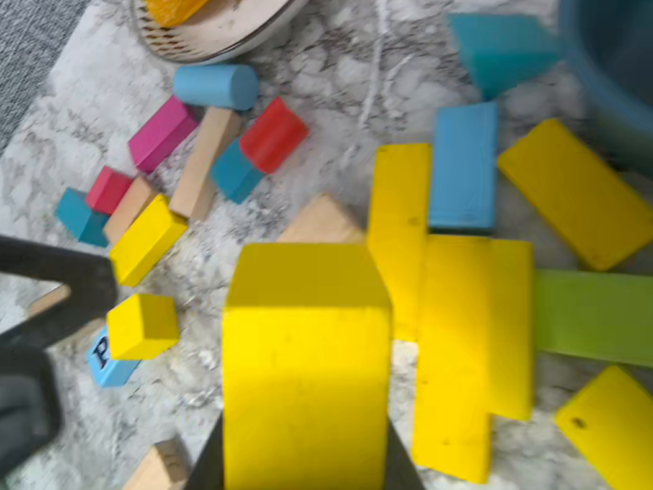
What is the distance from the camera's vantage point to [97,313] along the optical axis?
141 mm

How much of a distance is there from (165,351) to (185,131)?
151mm

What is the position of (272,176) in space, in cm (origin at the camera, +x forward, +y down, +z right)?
(27.2, -4.4, -3.6)

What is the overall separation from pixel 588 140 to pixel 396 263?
100 millimetres

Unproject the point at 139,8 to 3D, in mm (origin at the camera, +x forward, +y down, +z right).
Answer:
(325, -187, -159)

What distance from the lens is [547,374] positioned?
18.5 centimetres

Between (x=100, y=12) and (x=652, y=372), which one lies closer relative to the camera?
(x=652, y=372)

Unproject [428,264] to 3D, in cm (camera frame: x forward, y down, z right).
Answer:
(20.1, 0.7, 4.7)

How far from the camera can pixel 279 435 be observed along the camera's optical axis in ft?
0.228

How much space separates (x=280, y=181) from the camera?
269 mm

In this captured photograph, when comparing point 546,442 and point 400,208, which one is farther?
point 400,208

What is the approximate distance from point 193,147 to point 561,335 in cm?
26.1

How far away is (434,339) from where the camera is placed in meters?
0.194

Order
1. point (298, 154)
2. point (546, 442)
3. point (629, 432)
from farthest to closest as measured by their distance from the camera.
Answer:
point (298, 154), point (546, 442), point (629, 432)

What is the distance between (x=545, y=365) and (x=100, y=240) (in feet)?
1.037

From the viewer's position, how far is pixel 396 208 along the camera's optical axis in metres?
0.214

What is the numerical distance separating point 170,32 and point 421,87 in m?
0.219

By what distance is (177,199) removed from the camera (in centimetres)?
29.0

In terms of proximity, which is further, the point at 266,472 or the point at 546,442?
the point at 546,442

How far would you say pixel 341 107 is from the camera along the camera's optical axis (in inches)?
10.20

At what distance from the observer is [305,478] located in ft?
0.234

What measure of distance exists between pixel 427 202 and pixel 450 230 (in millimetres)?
16

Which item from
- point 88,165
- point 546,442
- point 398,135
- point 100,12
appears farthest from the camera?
point 100,12
